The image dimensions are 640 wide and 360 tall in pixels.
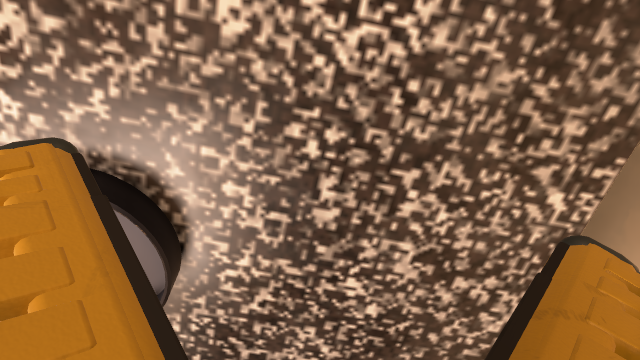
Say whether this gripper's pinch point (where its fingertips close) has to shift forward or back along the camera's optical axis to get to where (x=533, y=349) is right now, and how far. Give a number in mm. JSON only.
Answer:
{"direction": "back", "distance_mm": 40}

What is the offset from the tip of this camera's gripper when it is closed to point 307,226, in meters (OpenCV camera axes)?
(-0.007, 0.012, 0.150)

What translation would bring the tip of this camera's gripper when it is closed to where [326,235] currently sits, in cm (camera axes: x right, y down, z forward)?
(0.4, 1.8, 15.3)

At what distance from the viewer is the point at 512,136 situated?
234mm

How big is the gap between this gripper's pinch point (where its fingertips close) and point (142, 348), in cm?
6.0

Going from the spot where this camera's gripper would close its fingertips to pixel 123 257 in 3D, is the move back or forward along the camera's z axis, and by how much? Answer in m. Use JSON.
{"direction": "back", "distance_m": 0.039}

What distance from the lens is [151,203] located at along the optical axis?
259mm

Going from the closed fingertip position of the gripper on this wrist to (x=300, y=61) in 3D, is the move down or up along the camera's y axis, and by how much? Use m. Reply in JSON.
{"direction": "up", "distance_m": 0.070}

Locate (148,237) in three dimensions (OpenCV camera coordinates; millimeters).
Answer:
(-92, 31, 248)

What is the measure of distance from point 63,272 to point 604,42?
9.03 inches

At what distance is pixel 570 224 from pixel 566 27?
112 mm

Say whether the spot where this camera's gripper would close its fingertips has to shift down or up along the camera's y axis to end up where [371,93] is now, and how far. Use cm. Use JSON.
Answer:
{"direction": "up", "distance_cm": 5.7}

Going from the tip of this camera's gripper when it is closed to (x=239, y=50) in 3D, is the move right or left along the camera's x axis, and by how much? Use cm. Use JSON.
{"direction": "left", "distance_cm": 3.7}

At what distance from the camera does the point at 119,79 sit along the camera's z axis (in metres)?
0.224

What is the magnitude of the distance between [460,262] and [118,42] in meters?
0.220

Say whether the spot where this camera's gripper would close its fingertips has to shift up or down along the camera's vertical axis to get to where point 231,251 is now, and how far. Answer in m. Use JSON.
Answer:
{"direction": "down", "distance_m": 0.028}

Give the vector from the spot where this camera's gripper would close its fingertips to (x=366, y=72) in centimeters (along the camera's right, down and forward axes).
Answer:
(2.2, -6.6, 10.1)

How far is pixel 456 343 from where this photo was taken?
12.40 inches

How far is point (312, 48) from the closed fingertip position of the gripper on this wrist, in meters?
0.122

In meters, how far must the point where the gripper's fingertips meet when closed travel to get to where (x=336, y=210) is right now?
0.144
